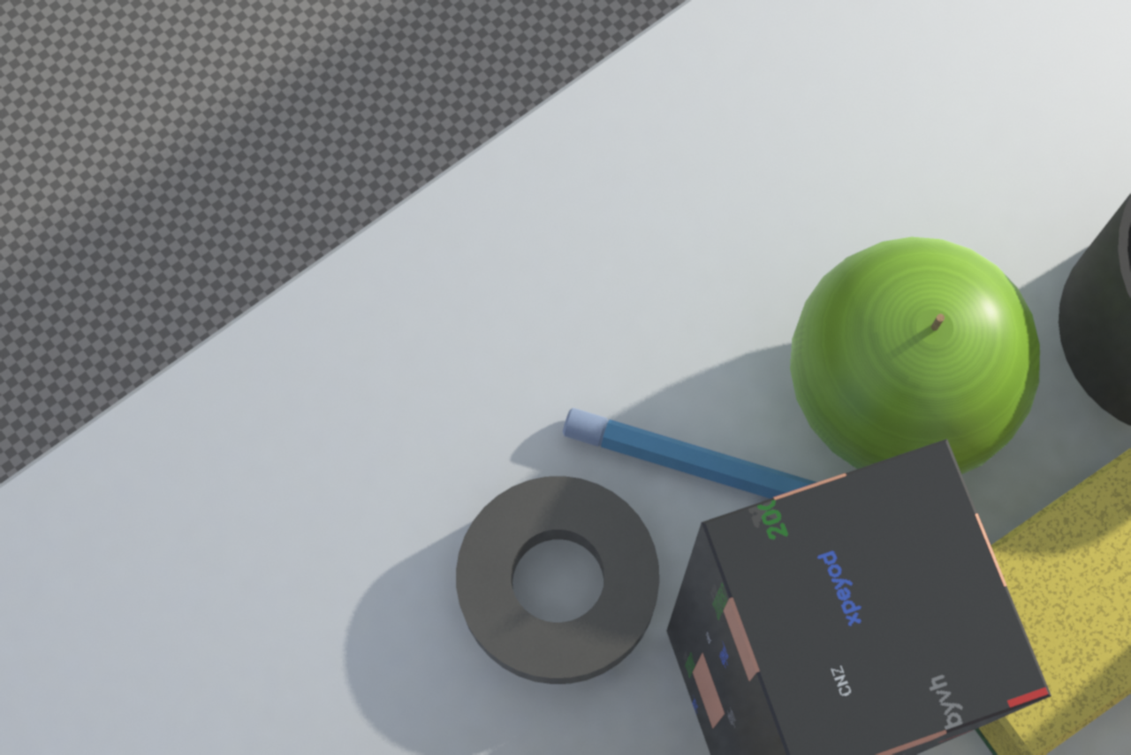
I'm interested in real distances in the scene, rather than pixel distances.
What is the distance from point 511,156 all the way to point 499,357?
0.08 meters

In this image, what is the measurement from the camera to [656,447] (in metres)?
0.66

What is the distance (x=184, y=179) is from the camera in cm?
161.7

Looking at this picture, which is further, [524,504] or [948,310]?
[524,504]

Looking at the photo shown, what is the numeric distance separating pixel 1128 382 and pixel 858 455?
99mm

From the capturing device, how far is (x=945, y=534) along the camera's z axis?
464 millimetres

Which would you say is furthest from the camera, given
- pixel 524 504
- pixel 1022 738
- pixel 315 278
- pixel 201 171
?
pixel 201 171

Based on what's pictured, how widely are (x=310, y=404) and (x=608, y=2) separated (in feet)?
3.43

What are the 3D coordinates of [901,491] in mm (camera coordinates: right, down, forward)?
(83, 28, 467)

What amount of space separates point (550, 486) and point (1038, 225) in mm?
208

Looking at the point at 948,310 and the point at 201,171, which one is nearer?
the point at 948,310

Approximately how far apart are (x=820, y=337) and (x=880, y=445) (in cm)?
4.0

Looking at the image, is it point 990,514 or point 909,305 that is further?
point 990,514

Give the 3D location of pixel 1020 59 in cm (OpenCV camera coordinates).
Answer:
(17.2, -12.0, 71.2)

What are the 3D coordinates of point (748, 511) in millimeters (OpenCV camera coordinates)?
(45, 33, 466)

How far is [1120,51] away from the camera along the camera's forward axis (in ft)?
2.34

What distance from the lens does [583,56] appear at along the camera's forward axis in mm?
1645

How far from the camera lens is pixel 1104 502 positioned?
625mm

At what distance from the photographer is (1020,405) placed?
0.62 m

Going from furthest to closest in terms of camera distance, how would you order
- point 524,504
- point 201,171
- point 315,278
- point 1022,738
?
point 201,171, point 315,278, point 524,504, point 1022,738

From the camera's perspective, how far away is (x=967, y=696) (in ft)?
1.49

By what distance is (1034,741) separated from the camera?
604 millimetres

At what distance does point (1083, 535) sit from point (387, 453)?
242 millimetres
